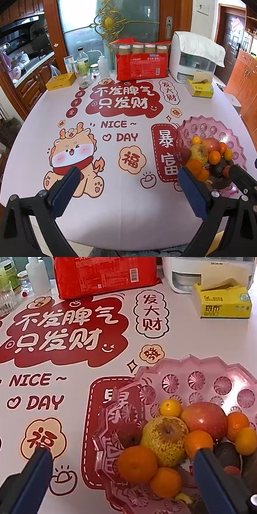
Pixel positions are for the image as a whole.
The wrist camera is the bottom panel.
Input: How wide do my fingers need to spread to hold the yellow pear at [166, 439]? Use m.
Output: 0.055 meters
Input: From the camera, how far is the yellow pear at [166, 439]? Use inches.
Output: 11.5 inches
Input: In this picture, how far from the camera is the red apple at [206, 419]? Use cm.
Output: 31.0 centimeters
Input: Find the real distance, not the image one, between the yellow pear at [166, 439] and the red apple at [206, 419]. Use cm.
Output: 6.3 centimeters
